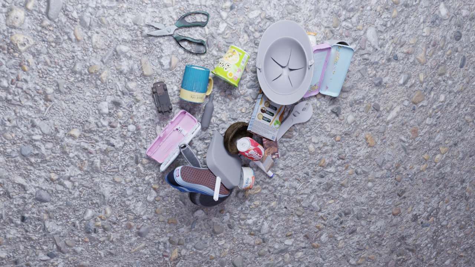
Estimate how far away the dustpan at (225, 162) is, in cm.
113.9
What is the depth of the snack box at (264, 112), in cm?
118.1
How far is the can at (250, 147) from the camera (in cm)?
118.5
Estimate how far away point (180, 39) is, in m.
1.042
